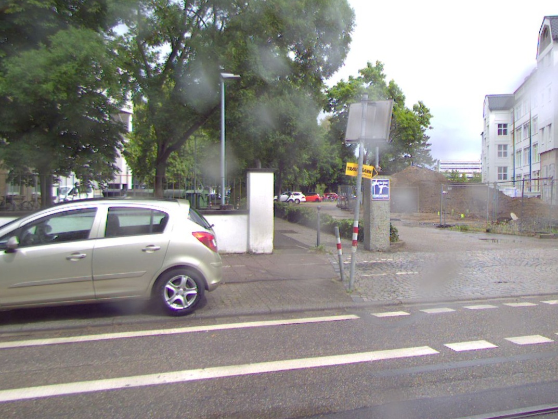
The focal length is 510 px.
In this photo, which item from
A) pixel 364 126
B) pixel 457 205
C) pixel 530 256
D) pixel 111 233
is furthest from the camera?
pixel 457 205

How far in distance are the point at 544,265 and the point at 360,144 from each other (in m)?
5.50

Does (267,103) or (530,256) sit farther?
(267,103)

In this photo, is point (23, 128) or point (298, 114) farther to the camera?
point (298, 114)

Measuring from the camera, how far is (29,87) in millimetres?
16316

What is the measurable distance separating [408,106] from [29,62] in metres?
30.3

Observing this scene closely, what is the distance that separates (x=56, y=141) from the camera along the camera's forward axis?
18367 mm

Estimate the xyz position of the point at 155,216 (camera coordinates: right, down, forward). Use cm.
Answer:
(-157, 8, 680)

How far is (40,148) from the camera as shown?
1839 cm

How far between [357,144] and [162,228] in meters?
3.41

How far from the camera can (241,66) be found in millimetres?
16613

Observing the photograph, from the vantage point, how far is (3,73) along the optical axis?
17.7m

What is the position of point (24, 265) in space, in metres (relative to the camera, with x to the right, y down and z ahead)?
(-2.96, 0.62, 6.39)

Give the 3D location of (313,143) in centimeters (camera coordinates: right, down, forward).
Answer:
(153, -276, 2218)

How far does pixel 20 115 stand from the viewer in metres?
21.5

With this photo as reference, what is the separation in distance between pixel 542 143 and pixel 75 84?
52.4m

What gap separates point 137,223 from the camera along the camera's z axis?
265 inches

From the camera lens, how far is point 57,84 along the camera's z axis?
16322 millimetres

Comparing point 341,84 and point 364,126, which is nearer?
point 364,126

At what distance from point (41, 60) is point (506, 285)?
14.5 m

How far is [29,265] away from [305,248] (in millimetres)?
7010

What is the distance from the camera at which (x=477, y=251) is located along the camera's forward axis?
40.6 ft

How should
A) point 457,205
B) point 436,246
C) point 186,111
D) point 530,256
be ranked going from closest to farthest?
point 530,256, point 436,246, point 186,111, point 457,205
